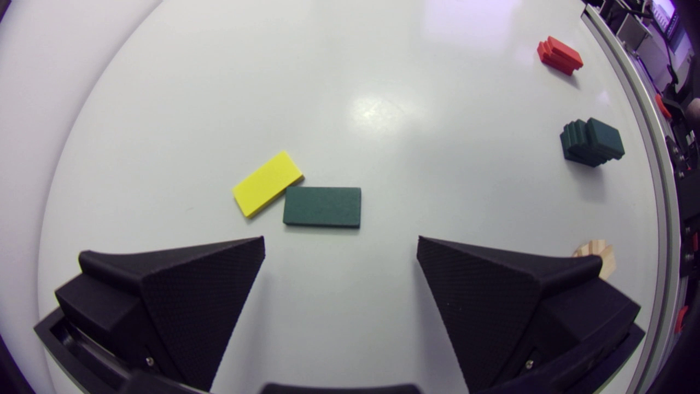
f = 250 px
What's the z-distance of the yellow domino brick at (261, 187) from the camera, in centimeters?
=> Roughly 13.9 cm.
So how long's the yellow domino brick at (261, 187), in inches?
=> Somewhere around 1.6 in.
